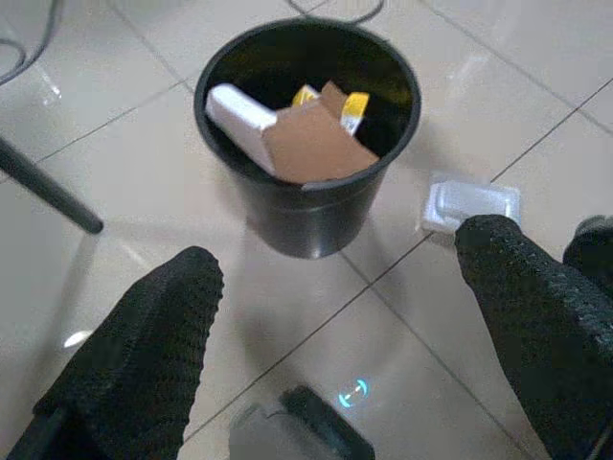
> Tell me the distance from the viewpoint to the point at x=230, y=395.
[a] 300.8 cm
[b] 97.0 cm
[c] 55.1 cm
[d] 170.8 cm
[c]
> Report the depth value at the point at x=274, y=302.
[a] 61.0 cm
[b] 118.6 cm
[a]
> What distance separates the point at x=466, y=45 from the camera?
[a] 84.6 cm
[b] 59.7 cm
[a]
> Distance of the point at x=363, y=234 relative to the point at x=274, y=302?
[a] 168.6 cm
[b] 81.0 cm
[c] 38.9 cm
[d] 18.7 cm
[d]
> Let me know whether the point at x=537, y=354 is farther from the camera than 3 cm.
[a] No
[b] Yes
[b]
> The point at x=363, y=234 or the point at x=551, y=30, farther from camera?
[a] the point at x=363, y=234
[b] the point at x=551, y=30
[b]
> What is the depth value of the point at x=505, y=205?
[a] 65.4 cm
[b] 35.5 cm
[c] 19.3 cm
[a]
> From the point at x=230, y=395, how far is the point at x=466, y=45?
[a] 42.3 cm
[b] 83.7 cm
[b]
